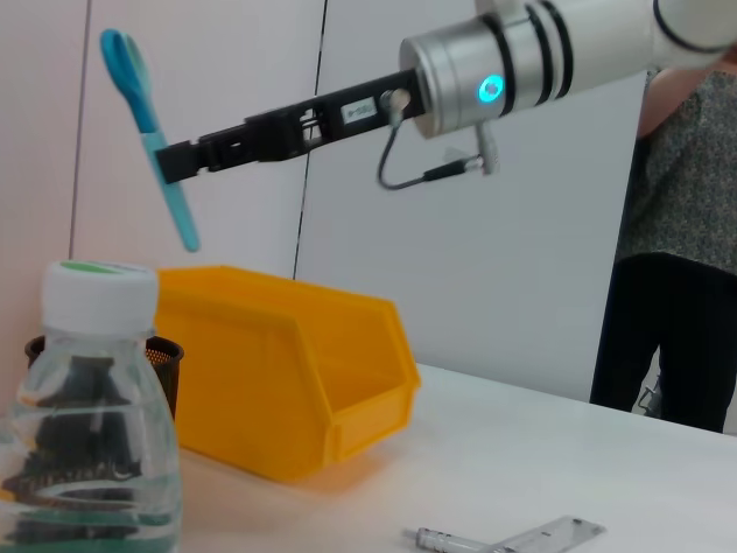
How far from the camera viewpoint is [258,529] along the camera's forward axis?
432 mm

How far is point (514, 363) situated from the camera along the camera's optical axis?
0.88 meters

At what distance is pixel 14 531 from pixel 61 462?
0.074 feet

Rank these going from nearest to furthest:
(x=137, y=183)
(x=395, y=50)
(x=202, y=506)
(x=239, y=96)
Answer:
(x=202, y=506), (x=137, y=183), (x=239, y=96), (x=395, y=50)

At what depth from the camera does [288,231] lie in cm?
94.2

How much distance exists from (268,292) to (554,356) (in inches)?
15.65

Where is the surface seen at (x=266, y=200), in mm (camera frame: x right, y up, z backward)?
(-126, 94, -875)

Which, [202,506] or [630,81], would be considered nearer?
[202,506]

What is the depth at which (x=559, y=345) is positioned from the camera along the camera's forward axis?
857 mm

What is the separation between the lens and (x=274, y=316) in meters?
0.47

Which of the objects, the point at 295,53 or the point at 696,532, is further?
the point at 295,53

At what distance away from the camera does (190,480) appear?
0.48 meters

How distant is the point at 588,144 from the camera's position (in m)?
0.84

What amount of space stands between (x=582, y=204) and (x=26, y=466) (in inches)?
29.22

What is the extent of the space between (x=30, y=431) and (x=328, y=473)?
1.135ft

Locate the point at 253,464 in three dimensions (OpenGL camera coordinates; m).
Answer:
(-0.081, -0.133, -0.500)

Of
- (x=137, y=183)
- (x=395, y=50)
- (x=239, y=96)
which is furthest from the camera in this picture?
(x=395, y=50)

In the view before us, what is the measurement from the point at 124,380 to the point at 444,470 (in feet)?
1.28

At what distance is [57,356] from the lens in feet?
0.67

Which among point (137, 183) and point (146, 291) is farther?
point (137, 183)

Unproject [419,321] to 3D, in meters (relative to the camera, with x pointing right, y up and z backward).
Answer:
(0.065, -0.058, -0.915)

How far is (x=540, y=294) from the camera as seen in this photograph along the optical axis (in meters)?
0.86

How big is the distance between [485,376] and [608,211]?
247 mm
